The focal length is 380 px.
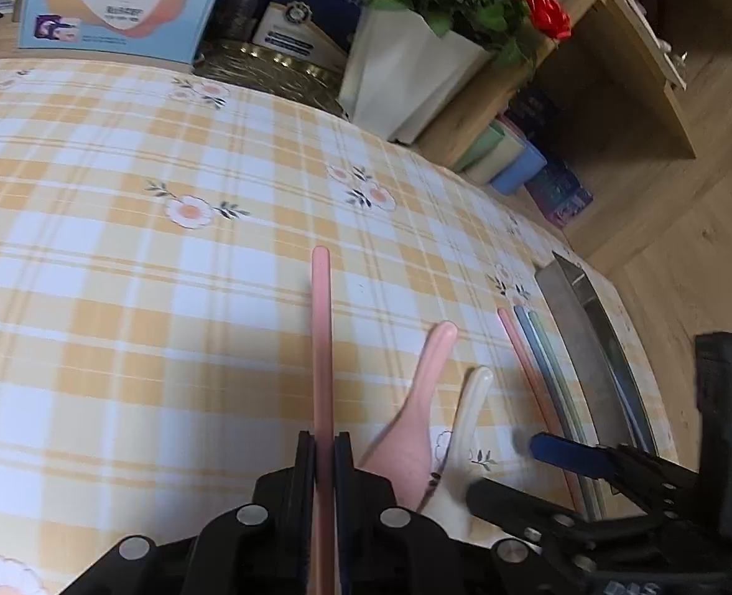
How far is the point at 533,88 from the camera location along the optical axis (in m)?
0.67

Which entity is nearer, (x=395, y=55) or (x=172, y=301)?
(x=172, y=301)

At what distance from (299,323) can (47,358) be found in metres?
0.13

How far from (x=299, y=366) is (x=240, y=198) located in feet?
0.41

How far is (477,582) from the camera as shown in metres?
0.06

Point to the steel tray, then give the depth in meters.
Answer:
[583, 328], 0.367 meters

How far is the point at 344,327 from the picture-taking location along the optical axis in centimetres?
22.4

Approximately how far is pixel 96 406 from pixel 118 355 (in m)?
0.03

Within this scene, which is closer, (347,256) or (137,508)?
(137,508)

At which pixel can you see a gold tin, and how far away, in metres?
[275,64], 0.512 metres

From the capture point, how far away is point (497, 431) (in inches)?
9.59

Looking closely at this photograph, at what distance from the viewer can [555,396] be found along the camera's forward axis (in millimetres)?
314

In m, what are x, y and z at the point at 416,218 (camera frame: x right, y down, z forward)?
(0.048, -0.074, 0.353)

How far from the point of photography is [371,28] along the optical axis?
375 millimetres

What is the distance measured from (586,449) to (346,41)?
0.69 m

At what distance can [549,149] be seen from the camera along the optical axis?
2.468 ft

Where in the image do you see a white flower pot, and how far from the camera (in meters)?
(412, 73), 0.400 meters

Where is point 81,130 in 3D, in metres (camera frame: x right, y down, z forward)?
(-0.201, -0.132, 0.204)

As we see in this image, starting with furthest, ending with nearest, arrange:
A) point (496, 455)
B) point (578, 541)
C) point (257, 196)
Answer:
point (257, 196) > point (496, 455) > point (578, 541)

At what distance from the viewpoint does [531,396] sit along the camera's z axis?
0.29 m

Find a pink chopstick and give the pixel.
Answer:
(321, 335)
